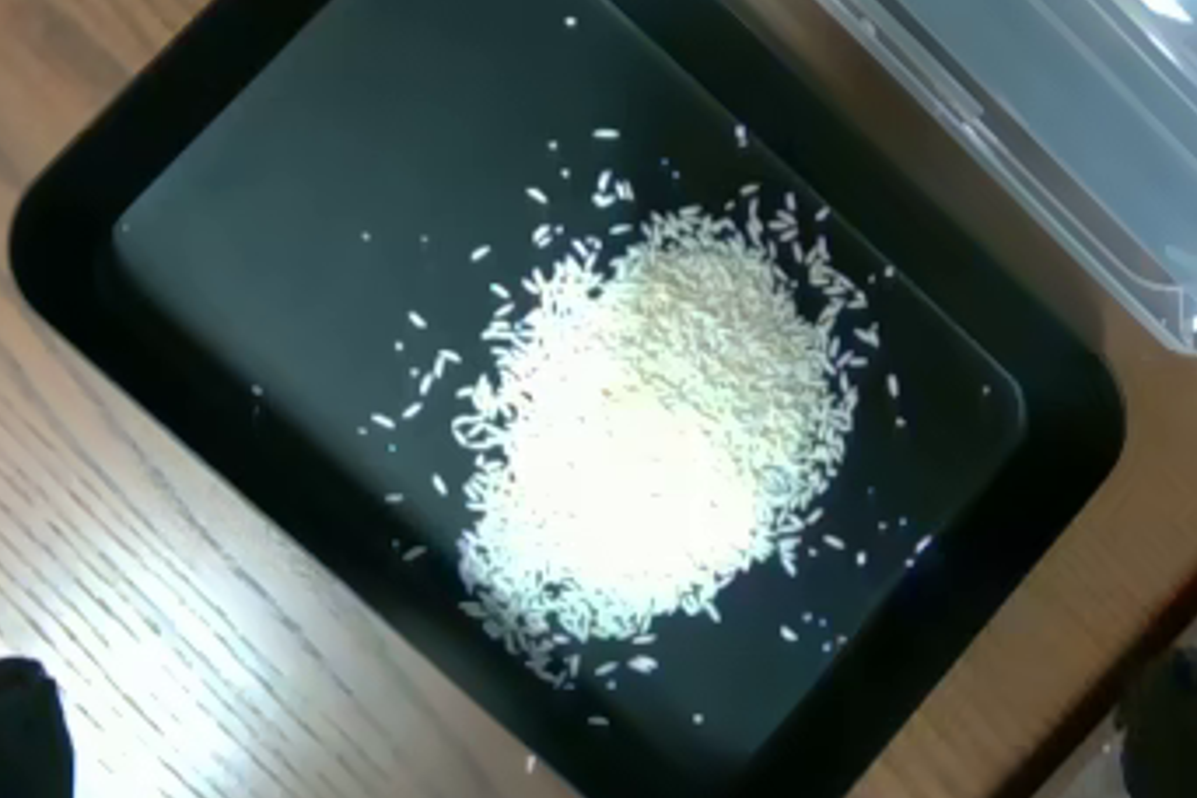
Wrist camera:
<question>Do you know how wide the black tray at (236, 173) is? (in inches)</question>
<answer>Roughly 8.1in.</answer>
